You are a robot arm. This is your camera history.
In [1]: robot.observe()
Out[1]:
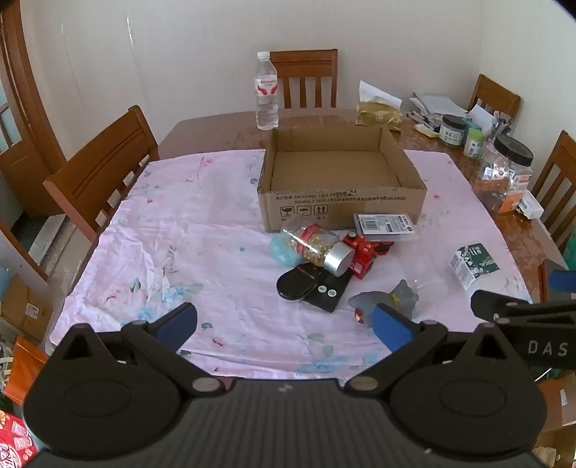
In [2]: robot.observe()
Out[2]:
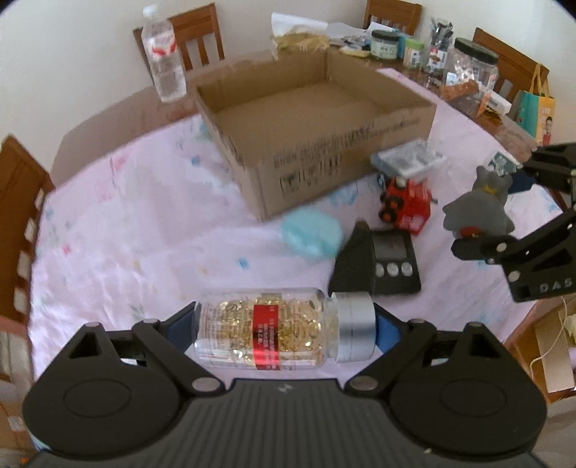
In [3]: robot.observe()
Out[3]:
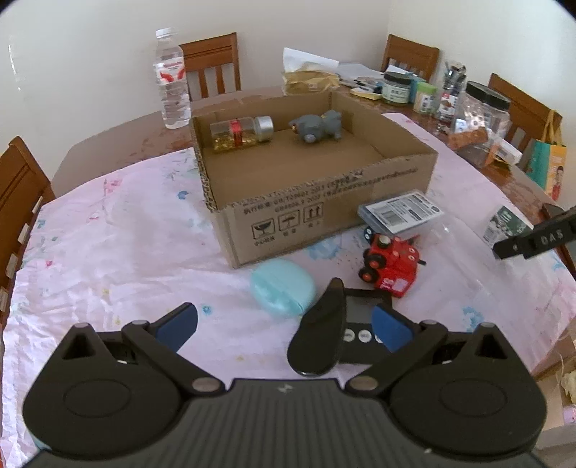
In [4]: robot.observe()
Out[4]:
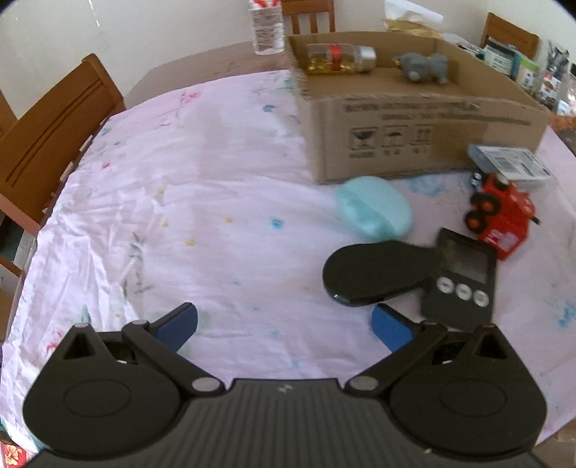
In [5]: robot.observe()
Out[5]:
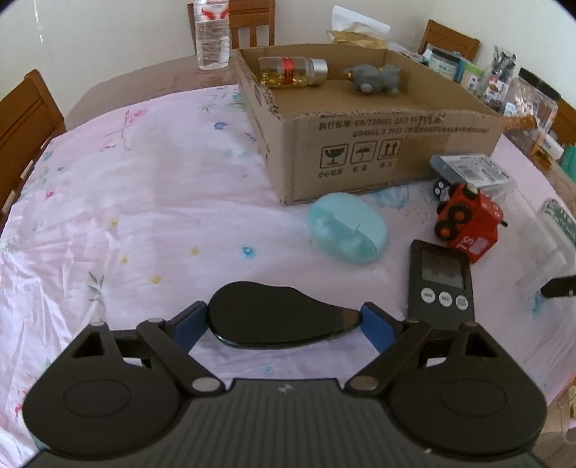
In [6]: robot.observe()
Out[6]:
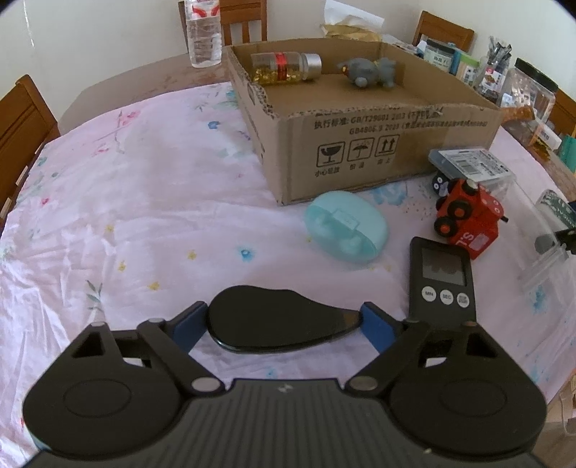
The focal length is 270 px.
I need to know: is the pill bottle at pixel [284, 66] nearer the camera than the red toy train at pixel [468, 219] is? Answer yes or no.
no
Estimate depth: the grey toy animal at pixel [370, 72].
28.3 centimeters
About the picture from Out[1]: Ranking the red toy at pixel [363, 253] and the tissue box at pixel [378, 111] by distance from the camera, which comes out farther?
the tissue box
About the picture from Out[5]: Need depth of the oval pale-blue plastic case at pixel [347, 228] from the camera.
16.8 centimeters
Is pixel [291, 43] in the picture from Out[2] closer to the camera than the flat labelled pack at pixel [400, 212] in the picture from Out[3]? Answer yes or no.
no
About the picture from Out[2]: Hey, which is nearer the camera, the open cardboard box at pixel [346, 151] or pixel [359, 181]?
the open cardboard box at pixel [346, 151]
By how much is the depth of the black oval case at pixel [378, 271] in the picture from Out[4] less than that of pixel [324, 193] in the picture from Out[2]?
13.7 centimeters
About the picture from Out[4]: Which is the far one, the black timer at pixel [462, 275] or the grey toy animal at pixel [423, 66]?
the grey toy animal
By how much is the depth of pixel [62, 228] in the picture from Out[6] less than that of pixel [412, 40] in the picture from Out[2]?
27.0 centimeters
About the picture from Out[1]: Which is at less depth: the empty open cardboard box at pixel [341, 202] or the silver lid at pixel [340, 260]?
the silver lid
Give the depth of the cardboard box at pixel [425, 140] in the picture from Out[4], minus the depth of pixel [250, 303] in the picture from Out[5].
3.4 centimeters
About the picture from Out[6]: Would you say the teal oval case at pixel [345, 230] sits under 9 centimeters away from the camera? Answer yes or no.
no
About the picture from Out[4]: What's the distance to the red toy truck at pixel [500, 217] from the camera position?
13.5 centimeters
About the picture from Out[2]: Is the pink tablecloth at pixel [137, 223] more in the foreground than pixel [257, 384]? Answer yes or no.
no
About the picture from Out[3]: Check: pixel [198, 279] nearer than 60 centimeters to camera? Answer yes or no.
yes
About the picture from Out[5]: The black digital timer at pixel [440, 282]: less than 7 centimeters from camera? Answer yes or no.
no
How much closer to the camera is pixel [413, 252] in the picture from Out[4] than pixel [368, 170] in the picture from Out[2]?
13.9 centimeters
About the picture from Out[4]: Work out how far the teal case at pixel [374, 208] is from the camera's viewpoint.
16.7 centimeters
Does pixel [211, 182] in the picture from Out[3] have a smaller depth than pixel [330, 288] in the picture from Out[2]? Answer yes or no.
no
